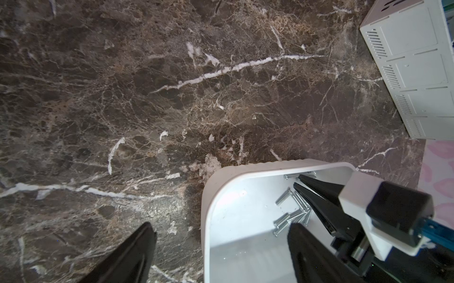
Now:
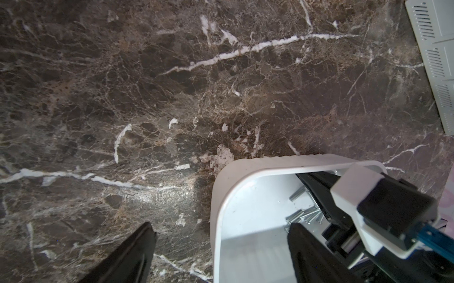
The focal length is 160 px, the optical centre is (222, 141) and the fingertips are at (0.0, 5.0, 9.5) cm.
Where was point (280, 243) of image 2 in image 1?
[270, 247]
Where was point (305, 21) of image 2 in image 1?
[277, 45]
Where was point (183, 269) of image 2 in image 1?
[175, 279]
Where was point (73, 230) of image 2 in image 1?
[65, 243]
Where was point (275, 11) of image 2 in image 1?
[250, 37]
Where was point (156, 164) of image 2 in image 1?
[148, 174]
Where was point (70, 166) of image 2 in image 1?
[65, 178]
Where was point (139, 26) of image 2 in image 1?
[132, 51]
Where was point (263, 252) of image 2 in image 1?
[253, 257]
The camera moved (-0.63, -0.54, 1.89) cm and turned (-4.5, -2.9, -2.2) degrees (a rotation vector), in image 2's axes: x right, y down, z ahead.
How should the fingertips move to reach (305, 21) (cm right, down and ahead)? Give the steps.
Same point in image 1: (277, 45)
Lens distortion: small, but non-square pixels can throw off triangulation
Estimated depth ≈ 19.8 cm
Right of the camera ≈ 10.4 cm
Down from the camera ≈ -14.0 cm
Offset = (right, down, depth) - fingertips = (10.4, -14.0, 19.8) - (0.0, 5.0, 9.5) = (10.4, -19.0, 10.3) cm
If I closed now, would that point be between the fingertips? no
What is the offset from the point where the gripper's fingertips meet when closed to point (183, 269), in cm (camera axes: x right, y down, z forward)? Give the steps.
Same point in image 1: (175, 279)
Lens distortion: small
Without the rotation = (175, 279) rotated by (4.5, 2.9, 2.2) degrees = (182, 255)
Disparity in y = 255 - 269 = -14 px
Pixels from centre = 255 - 141 = 114 px
Depth = (focal length · move down - pixels from centre · move ahead) / disparity = (160 · (-0.54) - 114 · 1.89) / (-14) = (-86.4 - 215.46) / (-14) = -301.86 / (-14) = 21.6 cm
Right of the camera ≈ -5.2 cm
Down from the camera ≈ 16.4 cm
Offset = (right, down, depth) - fingertips = (-5.2, 16.4, 21.6) - (0.0, 5.0, 9.5) = (-5.2, 11.4, 12.1) cm
If I closed now, would that point be between the fingertips? no
